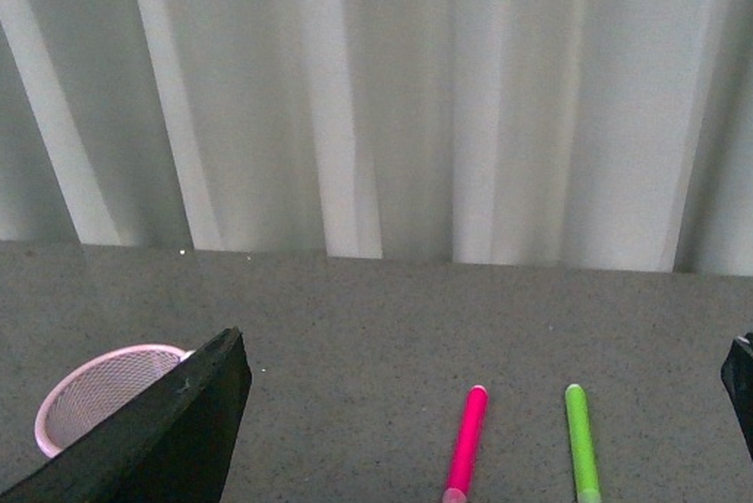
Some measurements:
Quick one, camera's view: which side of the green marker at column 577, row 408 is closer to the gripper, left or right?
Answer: left
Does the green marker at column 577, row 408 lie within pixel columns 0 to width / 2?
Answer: no
